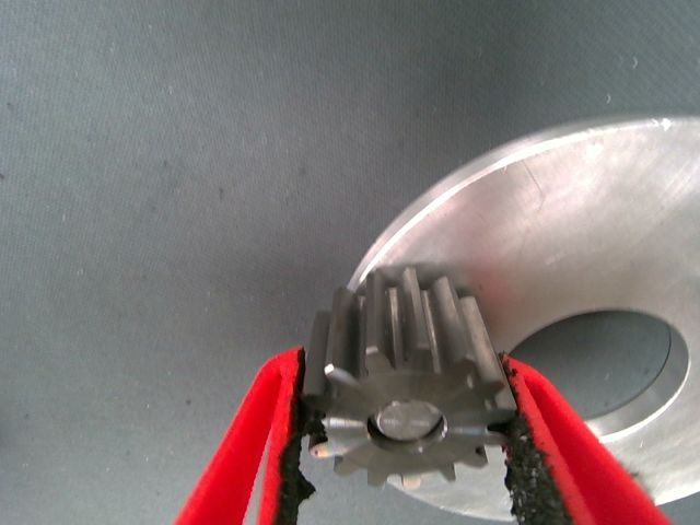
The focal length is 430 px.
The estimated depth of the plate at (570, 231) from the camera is 3.6 inches.
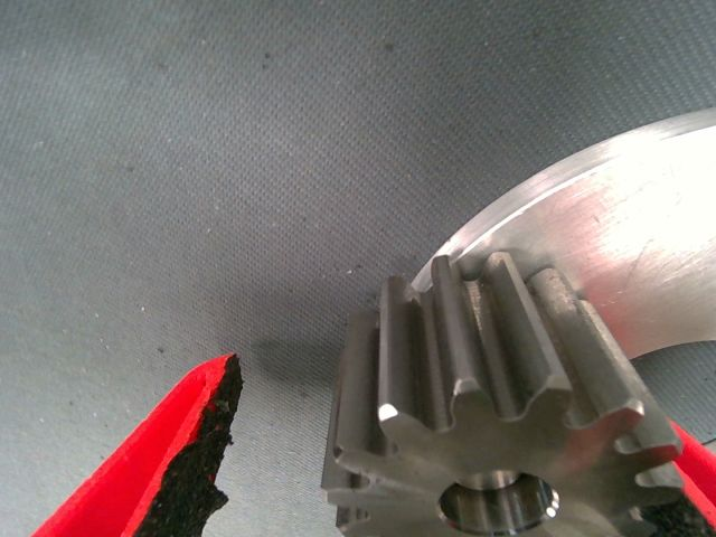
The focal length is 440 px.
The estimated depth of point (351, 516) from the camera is 2.9 inches.
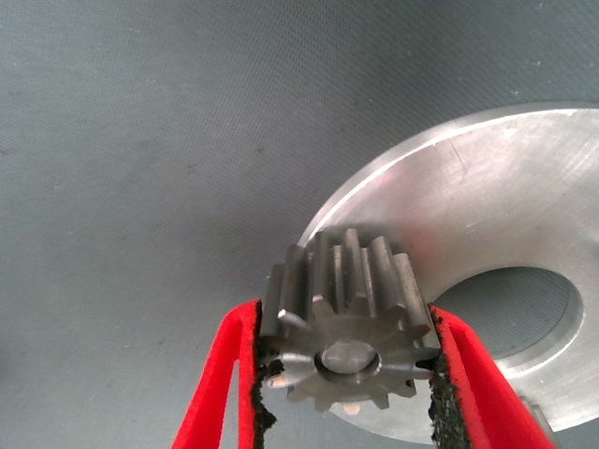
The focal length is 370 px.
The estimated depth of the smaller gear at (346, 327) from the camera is 3.1 inches.
